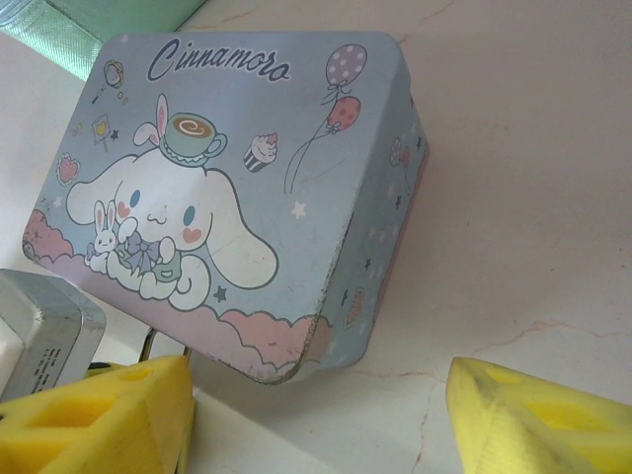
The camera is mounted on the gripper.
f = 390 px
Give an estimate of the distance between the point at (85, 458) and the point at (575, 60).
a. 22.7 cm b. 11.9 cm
a
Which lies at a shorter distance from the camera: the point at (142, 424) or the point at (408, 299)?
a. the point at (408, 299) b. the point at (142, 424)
b
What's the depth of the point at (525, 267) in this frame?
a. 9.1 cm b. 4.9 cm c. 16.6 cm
c
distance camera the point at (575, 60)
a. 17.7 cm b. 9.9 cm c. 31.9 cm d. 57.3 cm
a
